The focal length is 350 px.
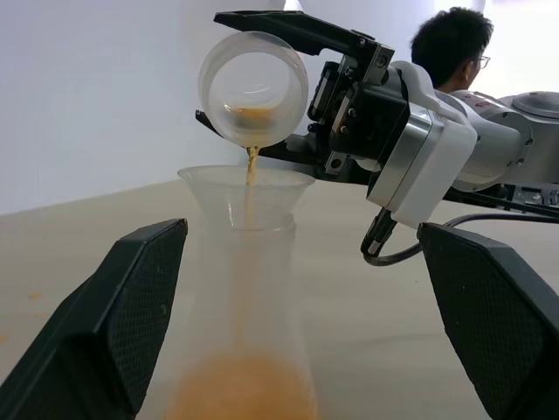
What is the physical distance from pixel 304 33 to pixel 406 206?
0.096 m

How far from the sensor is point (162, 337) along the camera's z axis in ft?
0.261

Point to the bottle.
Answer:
[240, 351]

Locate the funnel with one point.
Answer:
(247, 188)

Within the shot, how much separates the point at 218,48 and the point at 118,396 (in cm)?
15.1

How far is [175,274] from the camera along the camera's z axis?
0.297 feet

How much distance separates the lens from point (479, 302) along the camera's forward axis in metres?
0.072

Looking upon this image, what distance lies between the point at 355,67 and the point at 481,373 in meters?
0.151

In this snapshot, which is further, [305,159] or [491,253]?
[305,159]

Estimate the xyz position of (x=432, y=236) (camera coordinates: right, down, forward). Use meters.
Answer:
(0.043, 0.007, 0.096)

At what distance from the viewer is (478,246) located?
75 mm

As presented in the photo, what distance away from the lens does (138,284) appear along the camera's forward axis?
6.7 cm

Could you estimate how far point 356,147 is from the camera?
0.165 metres

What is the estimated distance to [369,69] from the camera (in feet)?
0.550

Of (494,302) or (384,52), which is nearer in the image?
(494,302)

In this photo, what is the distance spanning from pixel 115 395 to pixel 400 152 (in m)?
0.138

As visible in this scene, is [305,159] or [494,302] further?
[305,159]

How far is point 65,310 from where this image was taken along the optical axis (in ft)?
0.192

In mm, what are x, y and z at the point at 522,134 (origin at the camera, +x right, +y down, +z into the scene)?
(156, -49, 218)
